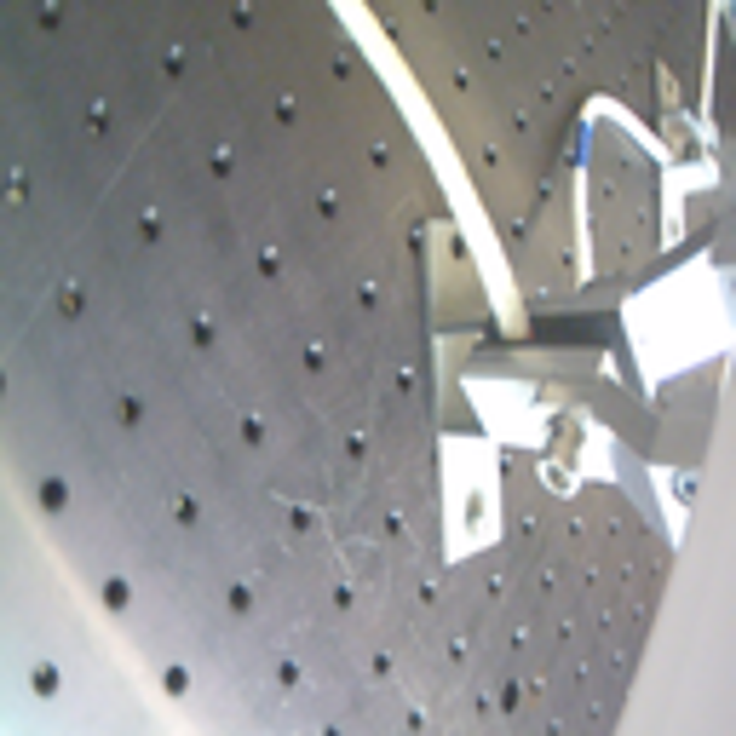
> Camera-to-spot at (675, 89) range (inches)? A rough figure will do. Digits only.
13
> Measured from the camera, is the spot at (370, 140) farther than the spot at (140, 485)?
Yes
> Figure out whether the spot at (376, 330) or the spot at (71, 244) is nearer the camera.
spot at (71, 244)
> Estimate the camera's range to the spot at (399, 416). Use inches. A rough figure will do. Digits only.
8
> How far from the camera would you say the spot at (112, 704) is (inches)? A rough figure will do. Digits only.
5
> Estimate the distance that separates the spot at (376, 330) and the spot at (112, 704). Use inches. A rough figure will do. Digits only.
4
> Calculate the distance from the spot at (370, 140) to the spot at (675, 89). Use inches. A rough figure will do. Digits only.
10
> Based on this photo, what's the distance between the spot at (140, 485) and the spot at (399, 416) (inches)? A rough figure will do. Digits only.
3
